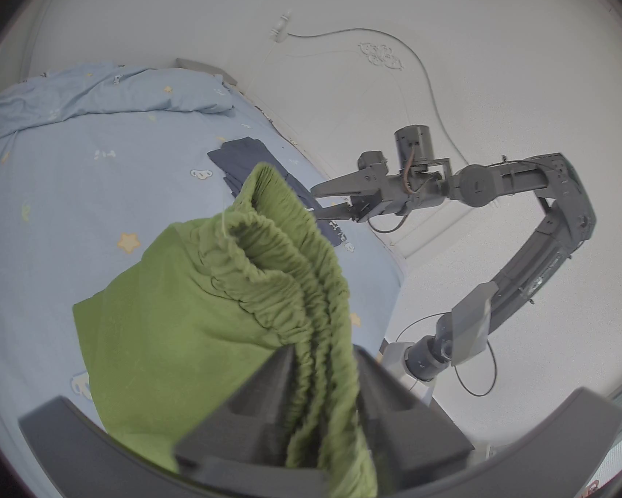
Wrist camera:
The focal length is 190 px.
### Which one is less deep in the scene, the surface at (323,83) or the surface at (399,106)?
The surface at (399,106)

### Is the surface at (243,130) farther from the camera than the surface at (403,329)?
No

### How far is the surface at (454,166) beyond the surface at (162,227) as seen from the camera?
0.256m

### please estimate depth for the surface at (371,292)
0.498m

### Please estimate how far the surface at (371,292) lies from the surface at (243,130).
0.727m

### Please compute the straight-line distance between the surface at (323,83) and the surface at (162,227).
0.871m

